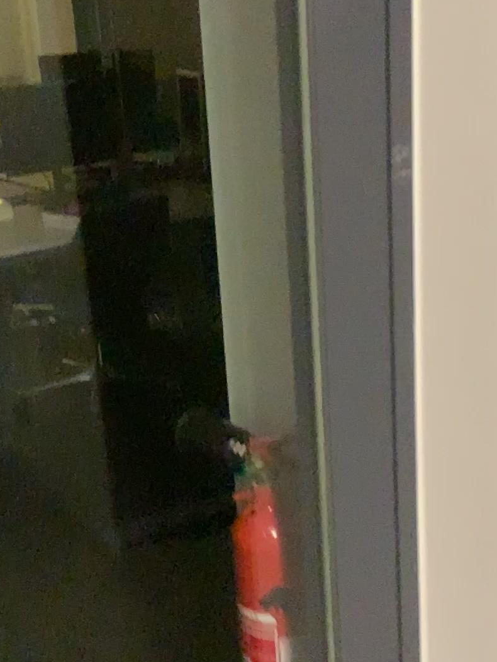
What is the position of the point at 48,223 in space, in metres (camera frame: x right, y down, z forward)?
(-0.79, -0.42, 3.94)

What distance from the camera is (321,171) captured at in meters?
0.99

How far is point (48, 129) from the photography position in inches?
162

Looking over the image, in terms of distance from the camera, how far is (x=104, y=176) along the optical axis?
4330mm

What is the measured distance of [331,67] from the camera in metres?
0.97

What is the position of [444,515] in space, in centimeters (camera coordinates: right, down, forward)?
(22, 21, 112)

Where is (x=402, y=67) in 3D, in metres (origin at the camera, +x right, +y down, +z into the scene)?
(0.16, -0.27, 1.02)

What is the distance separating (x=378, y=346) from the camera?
1.07m

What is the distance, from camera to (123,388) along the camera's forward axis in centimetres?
410

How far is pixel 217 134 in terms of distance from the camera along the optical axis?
4.60ft

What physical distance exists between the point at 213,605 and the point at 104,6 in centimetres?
294

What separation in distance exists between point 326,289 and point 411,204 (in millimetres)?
128

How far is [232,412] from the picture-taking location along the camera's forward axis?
1448mm

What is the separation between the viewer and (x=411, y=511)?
1.12 m
